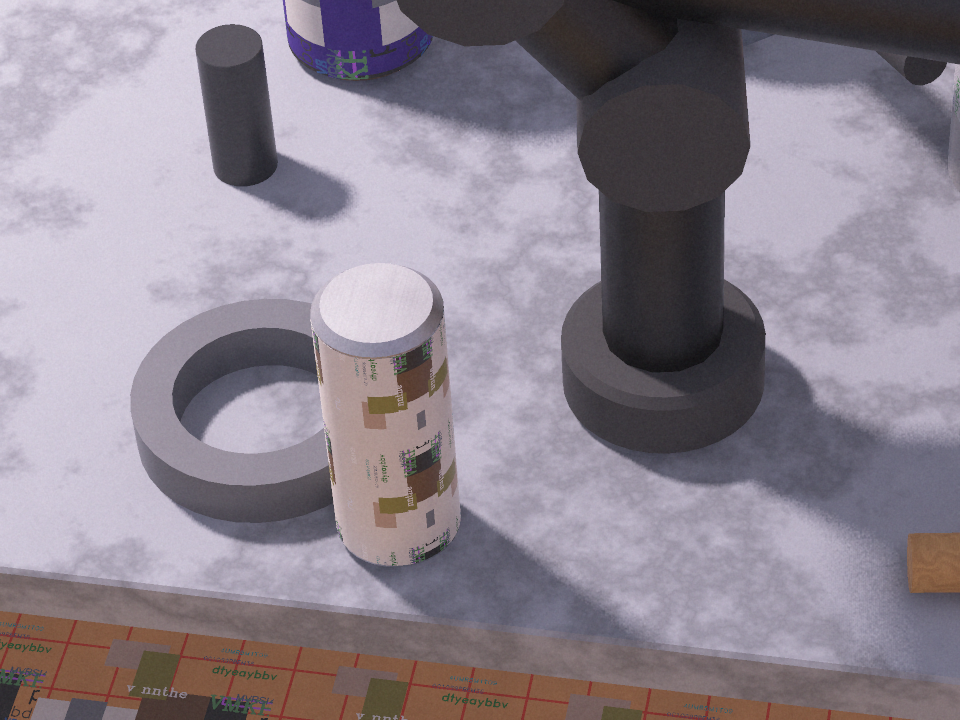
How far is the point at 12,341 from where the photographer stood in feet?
4.55

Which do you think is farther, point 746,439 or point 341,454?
point 746,439

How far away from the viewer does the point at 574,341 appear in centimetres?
132.1

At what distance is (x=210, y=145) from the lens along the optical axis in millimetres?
1448

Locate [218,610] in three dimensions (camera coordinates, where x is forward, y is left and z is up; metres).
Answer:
(1.283, 0.110, -0.106)

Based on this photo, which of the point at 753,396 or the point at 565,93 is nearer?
the point at 753,396

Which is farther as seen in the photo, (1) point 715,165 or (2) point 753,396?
(2) point 753,396

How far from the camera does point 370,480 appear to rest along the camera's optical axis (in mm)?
1239

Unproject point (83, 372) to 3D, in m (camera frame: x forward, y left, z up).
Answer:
(1.372, 0.179, -0.006)

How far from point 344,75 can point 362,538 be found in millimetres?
312

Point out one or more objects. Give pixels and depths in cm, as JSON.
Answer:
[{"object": "cylinder", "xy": [237, 104], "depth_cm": 141.7}]

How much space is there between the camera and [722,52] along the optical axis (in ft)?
3.95

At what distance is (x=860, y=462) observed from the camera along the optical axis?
1310 mm

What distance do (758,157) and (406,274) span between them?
294mm

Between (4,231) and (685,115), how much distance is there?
0.40 meters

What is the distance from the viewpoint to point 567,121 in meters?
1.48

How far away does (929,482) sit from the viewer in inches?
51.20

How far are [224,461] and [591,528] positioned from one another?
6.26 inches
